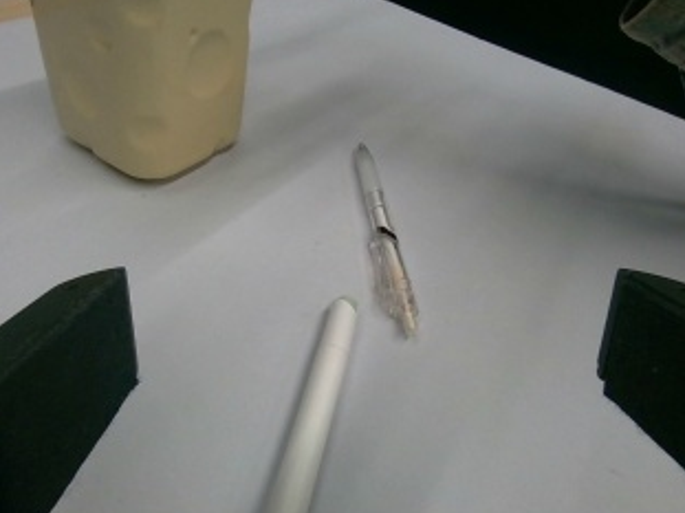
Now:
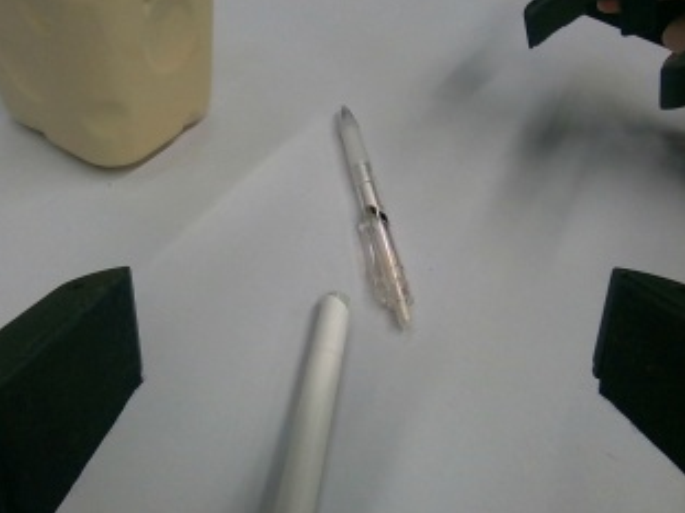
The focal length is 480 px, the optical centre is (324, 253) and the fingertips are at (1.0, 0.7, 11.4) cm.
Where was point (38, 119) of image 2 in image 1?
[88, 136]
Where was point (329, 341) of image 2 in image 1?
[337, 339]
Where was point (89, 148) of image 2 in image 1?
[129, 160]
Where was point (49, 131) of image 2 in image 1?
[96, 146]
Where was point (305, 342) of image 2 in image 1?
[313, 343]
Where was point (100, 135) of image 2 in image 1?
[140, 147]
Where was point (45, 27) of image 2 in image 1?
[106, 48]
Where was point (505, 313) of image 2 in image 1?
[509, 327]
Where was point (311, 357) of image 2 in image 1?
[318, 354]
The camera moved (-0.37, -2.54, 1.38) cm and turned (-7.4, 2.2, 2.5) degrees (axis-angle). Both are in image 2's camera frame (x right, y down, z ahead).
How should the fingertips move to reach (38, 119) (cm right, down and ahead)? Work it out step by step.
Match in image 1: (88, 136)
Lens distortion: small
With the camera's turn undone = (88, 136) rotated by (7.4, -2.2, -2.5) degrees = (48, 76)
Disparity in y = 76 - 119 = -43 px
Pixels from centre = 76 - 253 = -177 px
Depth = (focal length * move down - pixels from centre * move ahead) / disparity = (480 * (-2.54) - (-177) * 1.38) / (-43) = (-1219.2 - (-244.26)) / (-43) = -974.94 / (-43) = 22.7 cm
Right of the camera = (x - centre x) * depth / focal length = (38 - 324) * 22.7 / 480 = -13.5 cm
Down from the camera = (y - centre y) * depth / focal length = (119 - 253) * 22.7 / 480 = -6.3 cm
From the fingertips = (right, down, depth) - fingertips = (-13.5, -6.3, 22.7) - (1.0, 0.7, 11.4) = (-14.5, -7.0, 11.3) cm
Would closing now pinch that exact spot? no
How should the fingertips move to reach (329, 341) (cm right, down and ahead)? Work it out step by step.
Match in image 1: (337, 339)
Lens distortion: small
With the camera's turn undone = (337, 339) rotated by (7.4, -2.2, -2.5) degrees = (321, 276)
Disparity in y = 276 - 341 = -65 px
Pixels from centre = 276 - 253 = 23 px
Depth = (focal length * move down - pixels from centre * move ahead) / disparity = (480 * (-2.54) - 23 * 1.38) / (-65) = (-1219.2 - 31.74) / (-65) = -1250.94 / (-65) = 19.2 cm
Right of the camera = (x - centre x) * depth / focal length = (329 - 324) * 19.2 / 480 = 0.2 cm
Down from the camera = (y - centre y) * depth / focal length = (341 - 253) * 19.2 / 480 = 3.5 cm
From the fingertips = (right, down, depth) - fingertips = (0.2, 3.5, 19.2) - (1.0, 0.7, 11.4) = (-0.8, 2.8, 7.8) cm
Would closing now pinch that exact spot? no
